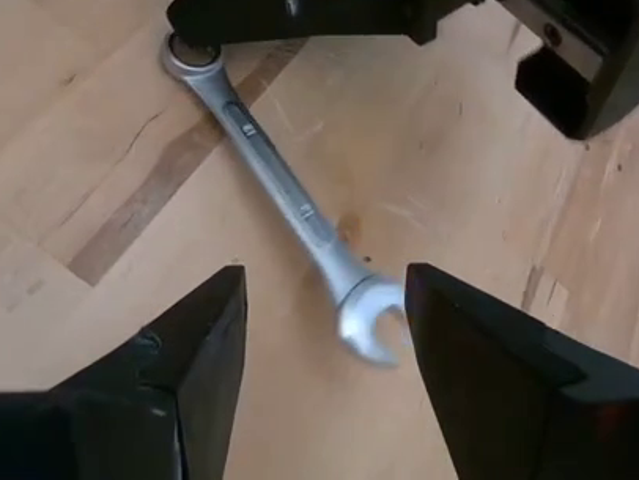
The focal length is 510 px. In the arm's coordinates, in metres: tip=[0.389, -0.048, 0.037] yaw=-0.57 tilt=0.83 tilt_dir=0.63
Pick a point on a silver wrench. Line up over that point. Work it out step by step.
Silver wrench: pixel (284, 195)
Spot straight below the gripper: (261, 324)
Offset right in the picture ≈ 0.005 m
Offset up in the picture ≈ 0.039 m
Picture right, in the arm's axes = (cos(yaw), sin(yaw)) = (cos(-0.57), sin(-0.57)) = (0.842, -0.540)
Picture up, in the arm's axes = (-sin(yaw), cos(yaw)) = (0.540, 0.842)
Move = offset right × picture right + offset up × picture up = 0.005 × (0.842, -0.540) + 0.039 × (0.540, 0.842) = (0.025, 0.030) m
Target = tip + move = (0.389, -0.048) + (0.025, 0.030) = (0.414, -0.018) m
Length of the move = √(0.025² + 0.030²) = 0.039 m
Lined up to begin with (within 0.02 m)? 0.039 ≥ 0.02, so no
